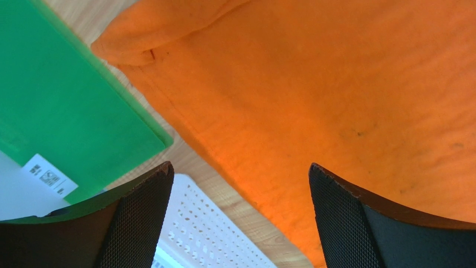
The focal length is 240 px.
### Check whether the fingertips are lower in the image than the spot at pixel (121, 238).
no

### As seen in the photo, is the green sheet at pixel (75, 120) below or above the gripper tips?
above

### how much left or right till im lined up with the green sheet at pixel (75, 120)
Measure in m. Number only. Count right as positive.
-0.201

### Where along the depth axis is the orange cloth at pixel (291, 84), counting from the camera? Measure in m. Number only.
0.209

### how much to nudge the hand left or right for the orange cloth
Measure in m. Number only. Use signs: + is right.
0.043

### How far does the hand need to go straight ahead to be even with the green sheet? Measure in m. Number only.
0.118

